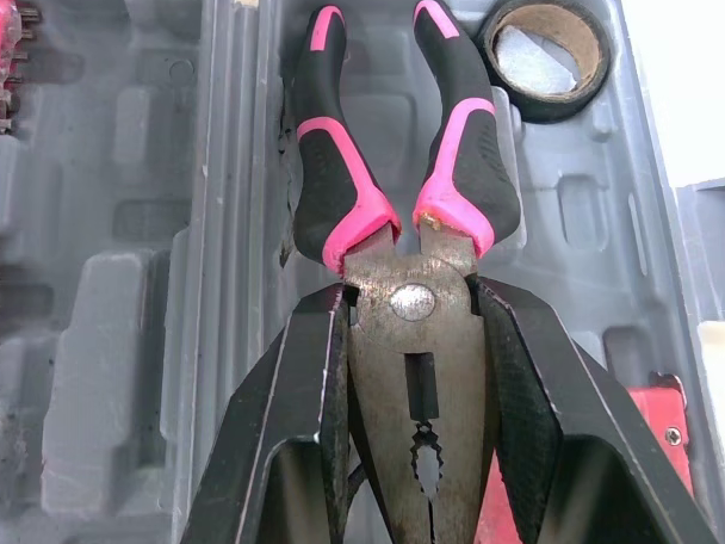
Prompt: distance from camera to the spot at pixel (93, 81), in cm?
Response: 14.4 cm.

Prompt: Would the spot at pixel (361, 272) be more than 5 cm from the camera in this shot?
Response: Yep.

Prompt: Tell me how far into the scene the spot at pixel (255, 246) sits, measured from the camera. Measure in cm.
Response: 12.1 cm.

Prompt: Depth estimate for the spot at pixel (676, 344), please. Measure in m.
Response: 0.127 m.

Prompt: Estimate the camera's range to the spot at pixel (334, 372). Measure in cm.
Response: 6.8 cm.

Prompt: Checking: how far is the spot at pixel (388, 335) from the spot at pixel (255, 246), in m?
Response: 0.053 m.

